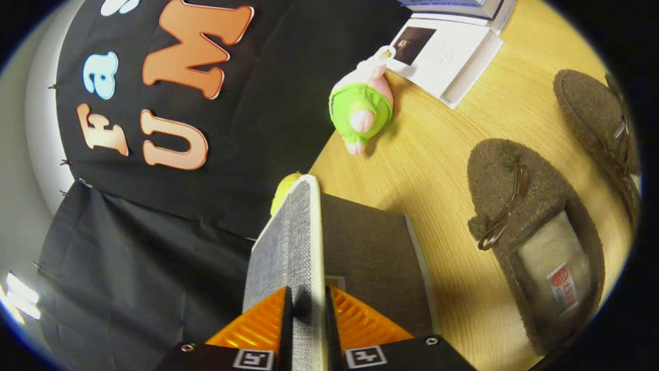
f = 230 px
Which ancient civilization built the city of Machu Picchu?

The Inca

What is the true 3D distance from the surface at x=130, y=223 to the wooden table at pixel x=448, y=161?

~1268 mm

460 mm — is the surface at x=214, y=294 closer than that to the camera? Answer yes or no.

No

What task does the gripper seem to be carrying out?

Gripping and handling a grey fabric-covered item

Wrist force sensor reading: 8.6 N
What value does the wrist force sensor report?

8.6 N

Estimate the camera's range to the surface at x=221, y=79.

~602 mm

From where the camera stands, is the wooden table at pixel x=448, y=161 or the surface at x=121, y=208 closer?

The wooden table at pixel x=448, y=161

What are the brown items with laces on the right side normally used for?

Wearing on the feet

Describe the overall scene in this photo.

A gripper with orange fingers is holding a grey fabric-covered item above a light wood surface. A pair of brown shoes and a pink and green toy sit nearby. Behind them hangs a black cloth with colourful letters on it.

